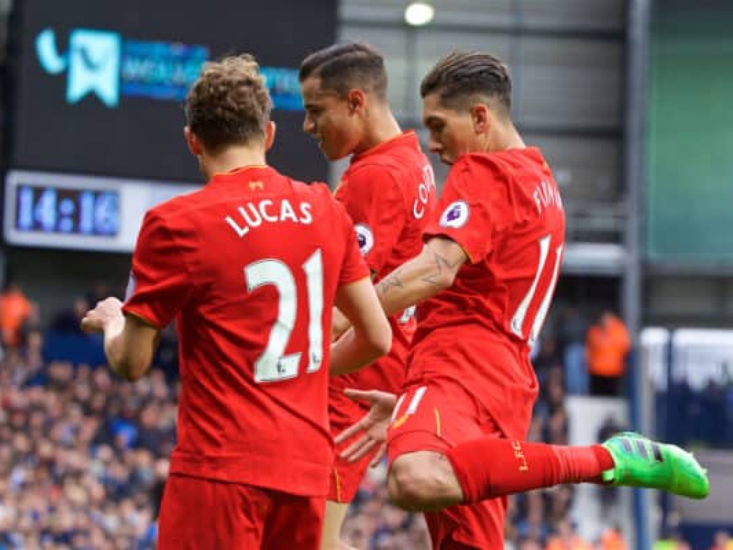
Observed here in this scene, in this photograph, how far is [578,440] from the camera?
25348mm

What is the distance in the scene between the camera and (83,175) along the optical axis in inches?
871

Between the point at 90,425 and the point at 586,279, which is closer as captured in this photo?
the point at 90,425

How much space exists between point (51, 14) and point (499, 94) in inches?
673

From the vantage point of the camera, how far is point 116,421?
19.9 meters

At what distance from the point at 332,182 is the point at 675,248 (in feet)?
21.5

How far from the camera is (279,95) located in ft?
73.4

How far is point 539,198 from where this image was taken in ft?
19.6

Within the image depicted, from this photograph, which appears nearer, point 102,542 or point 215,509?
point 215,509

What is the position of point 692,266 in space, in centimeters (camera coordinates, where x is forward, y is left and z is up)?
(2716, -568, 16)

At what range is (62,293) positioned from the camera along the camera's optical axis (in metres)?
24.9

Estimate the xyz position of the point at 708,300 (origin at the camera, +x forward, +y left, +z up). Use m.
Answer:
(27.76, -6.10, -0.45)

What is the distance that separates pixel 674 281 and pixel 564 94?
397cm

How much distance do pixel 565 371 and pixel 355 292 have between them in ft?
68.2

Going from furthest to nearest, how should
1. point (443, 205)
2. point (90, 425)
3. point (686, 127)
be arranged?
point (686, 127) > point (90, 425) > point (443, 205)

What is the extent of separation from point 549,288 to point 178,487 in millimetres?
1908

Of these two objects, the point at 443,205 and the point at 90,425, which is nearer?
the point at 443,205

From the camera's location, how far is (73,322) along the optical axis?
23151 millimetres

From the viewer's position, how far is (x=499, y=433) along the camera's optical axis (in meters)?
5.86

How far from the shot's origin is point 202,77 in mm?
4933

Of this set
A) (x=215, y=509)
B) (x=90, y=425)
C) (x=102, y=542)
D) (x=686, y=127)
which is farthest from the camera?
(x=686, y=127)

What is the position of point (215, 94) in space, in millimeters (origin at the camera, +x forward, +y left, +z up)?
(4913, 477, 570)

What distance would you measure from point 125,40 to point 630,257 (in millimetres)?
9646
